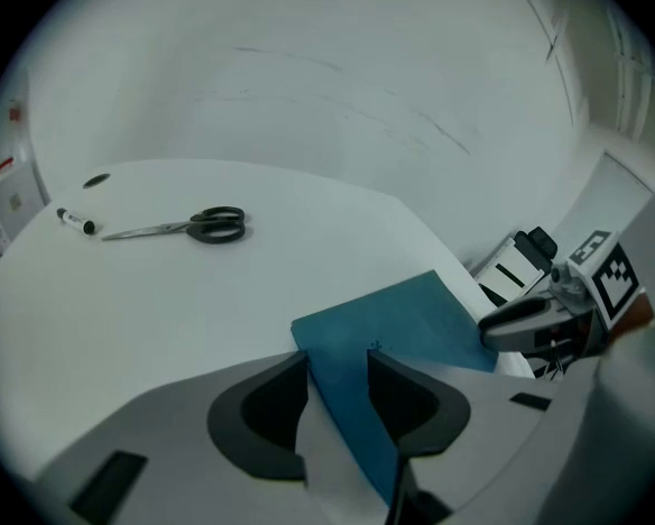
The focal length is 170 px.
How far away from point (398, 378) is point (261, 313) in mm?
104

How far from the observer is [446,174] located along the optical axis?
0.673 m

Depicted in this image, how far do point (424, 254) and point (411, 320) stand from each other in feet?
0.639

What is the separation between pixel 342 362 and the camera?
10.4 centimetres

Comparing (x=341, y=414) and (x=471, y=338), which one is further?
(x=471, y=338)

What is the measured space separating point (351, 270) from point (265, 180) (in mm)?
257

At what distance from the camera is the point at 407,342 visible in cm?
12.0

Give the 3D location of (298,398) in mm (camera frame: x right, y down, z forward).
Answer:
(-16, 73, 76)

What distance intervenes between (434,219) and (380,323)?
991 millimetres

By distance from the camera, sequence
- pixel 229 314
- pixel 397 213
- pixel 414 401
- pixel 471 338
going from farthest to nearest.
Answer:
pixel 397 213, pixel 471 338, pixel 229 314, pixel 414 401

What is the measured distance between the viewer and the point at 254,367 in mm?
69

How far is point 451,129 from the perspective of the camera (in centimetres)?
51.5

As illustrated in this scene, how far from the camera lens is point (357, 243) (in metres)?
0.235

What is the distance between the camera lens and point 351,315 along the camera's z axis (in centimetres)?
12.4

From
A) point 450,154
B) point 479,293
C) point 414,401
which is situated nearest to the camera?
point 414,401

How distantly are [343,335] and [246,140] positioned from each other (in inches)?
24.99

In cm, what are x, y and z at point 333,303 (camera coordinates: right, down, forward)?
(0.5, 3.7, 15.1)

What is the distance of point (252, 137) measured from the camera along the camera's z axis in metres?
0.461

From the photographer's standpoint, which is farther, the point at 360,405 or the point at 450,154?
the point at 450,154

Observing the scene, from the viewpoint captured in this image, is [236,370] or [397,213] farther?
[397,213]

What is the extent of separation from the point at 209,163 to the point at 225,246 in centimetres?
30.1

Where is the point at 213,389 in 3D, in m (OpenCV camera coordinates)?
(-0.041, 0.044, 0.045)

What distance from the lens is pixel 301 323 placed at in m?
0.127
